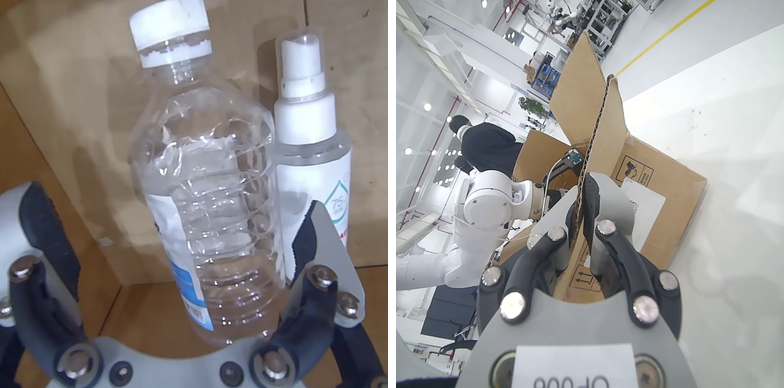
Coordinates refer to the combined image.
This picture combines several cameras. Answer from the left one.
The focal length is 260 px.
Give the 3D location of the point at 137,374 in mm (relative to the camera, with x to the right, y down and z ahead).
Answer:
(-13, 41, 58)

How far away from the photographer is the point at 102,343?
2.44 inches

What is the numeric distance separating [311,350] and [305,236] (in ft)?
0.163

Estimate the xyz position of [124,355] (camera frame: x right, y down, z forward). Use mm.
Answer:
(-17, 38, 60)

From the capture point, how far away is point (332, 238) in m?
0.101

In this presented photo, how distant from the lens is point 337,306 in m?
0.082

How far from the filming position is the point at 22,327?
65mm

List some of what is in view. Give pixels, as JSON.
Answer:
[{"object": "clear bottle", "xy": [214, 206]}, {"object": "spray bottle", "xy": [310, 129]}]

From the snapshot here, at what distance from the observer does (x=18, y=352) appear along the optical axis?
0.073m

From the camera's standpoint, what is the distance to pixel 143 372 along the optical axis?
0.190 ft

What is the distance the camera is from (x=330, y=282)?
0.274 ft

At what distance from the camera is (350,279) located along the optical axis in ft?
0.290
